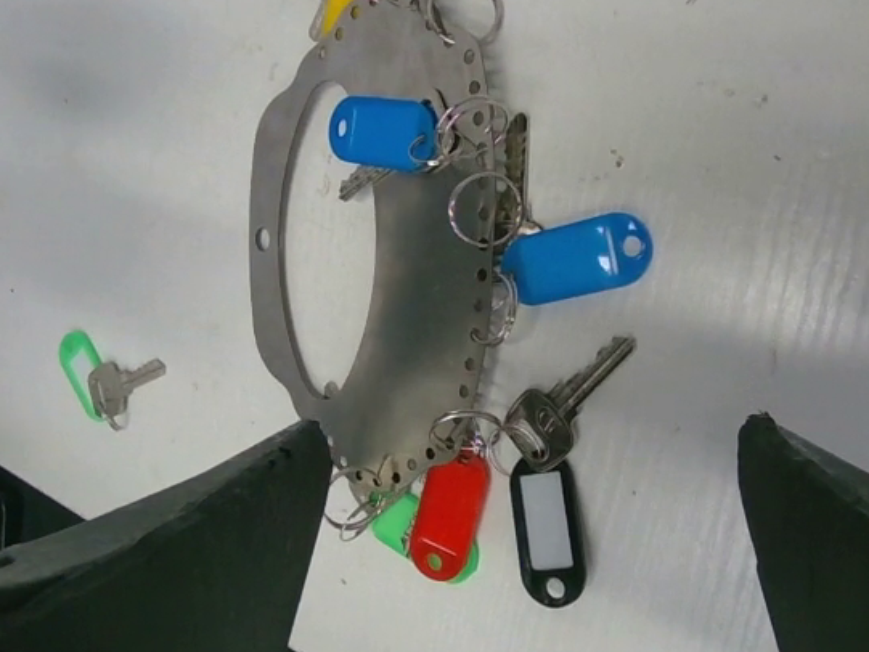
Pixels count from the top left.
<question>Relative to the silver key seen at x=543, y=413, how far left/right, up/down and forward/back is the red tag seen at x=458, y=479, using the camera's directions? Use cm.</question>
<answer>left: 2.9; down: 2.4; forward: 1.4</answer>
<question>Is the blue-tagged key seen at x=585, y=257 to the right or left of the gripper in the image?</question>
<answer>right</answer>
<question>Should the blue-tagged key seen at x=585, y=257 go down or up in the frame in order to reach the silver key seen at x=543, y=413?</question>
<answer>down</answer>
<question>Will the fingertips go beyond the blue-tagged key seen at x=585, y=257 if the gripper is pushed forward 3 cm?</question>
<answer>Nope.</answer>
